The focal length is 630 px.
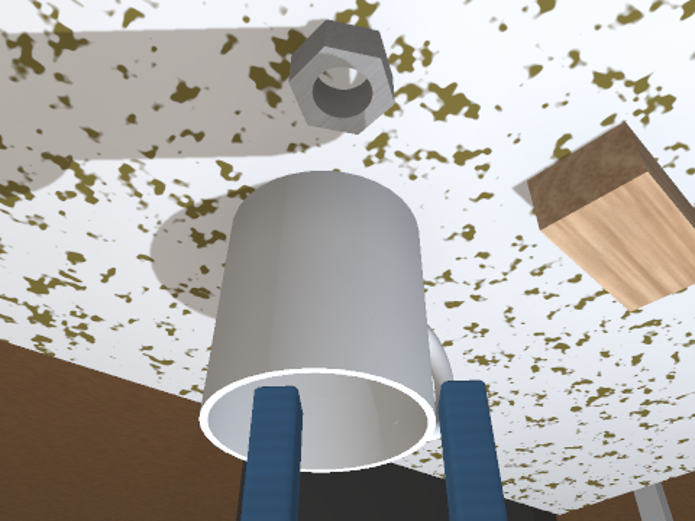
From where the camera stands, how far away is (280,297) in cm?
22.3

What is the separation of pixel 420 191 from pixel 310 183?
1.93 inches

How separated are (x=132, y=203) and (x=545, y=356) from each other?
25.0cm

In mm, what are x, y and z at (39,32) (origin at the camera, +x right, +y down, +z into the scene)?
(-104, -77, 216)

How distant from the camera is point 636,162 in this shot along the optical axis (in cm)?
22.8

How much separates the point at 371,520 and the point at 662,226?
1.151m

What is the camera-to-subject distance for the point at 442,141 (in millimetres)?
250

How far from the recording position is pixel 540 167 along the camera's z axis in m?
0.260

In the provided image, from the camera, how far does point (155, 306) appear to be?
13.30 inches

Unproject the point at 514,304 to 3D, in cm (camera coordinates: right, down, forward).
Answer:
(9.1, 2.4, 33.5)

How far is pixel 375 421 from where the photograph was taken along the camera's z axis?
27.3cm

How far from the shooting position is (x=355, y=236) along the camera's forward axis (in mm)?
242

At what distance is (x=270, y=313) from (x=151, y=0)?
111mm

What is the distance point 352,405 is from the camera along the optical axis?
0.931ft

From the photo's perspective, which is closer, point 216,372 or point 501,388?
point 216,372

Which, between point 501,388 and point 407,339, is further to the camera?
point 501,388

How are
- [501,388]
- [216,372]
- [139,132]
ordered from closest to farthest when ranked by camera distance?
[216,372], [139,132], [501,388]
